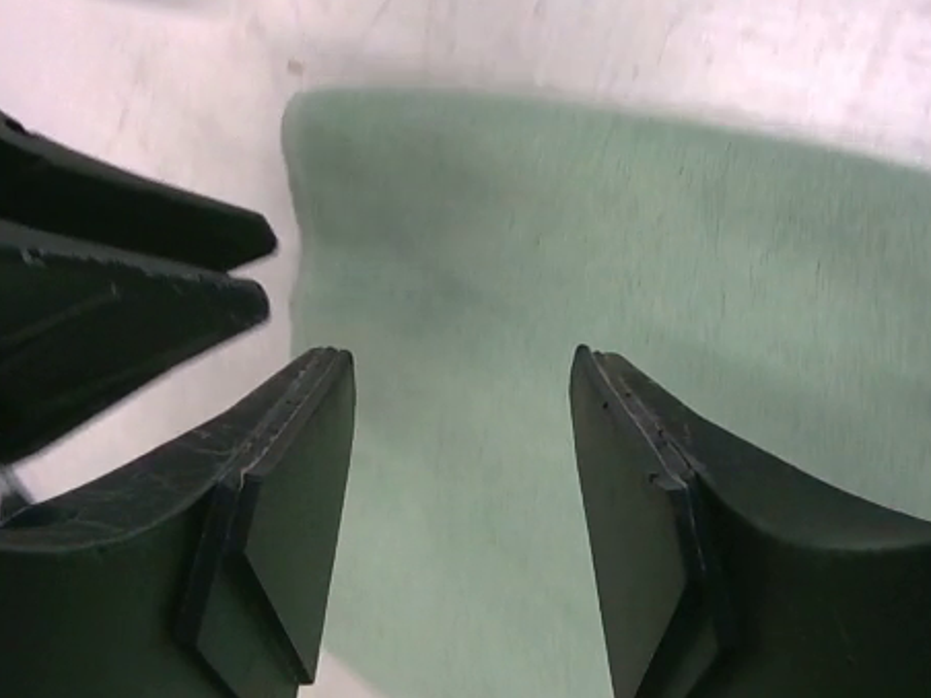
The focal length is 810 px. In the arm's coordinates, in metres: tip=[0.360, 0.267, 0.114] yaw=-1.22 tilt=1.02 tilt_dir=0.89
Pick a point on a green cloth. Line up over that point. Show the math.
Green cloth: at (859, 313)
Where the gripper would land: (703, 306)
Error right in the picture ≈ 0.043 m
Error up in the picture ≈ 0.000 m
Picture right, in the arm's axes = (cos(yaw), sin(yaw)) = (cos(-1.22), sin(-1.22)) = (0.344, -0.939)
Picture up, in the arm's axes = (-sin(yaw), cos(yaw)) = (0.939, 0.344)
Move = error right × picture right + error up × picture up = 0.043 × (0.344, -0.939) + 0.000 × (0.939, 0.344) = (0.015, -0.040) m
New position = tip + move = (0.360, 0.267) + (0.015, -0.040) = (0.375, 0.227) m
Distance to move = √(0.015² + (-0.040)²) = 0.043 m
Lined up to begin with (within 0.02 m)? 0.043 ≥ 0.02, so no
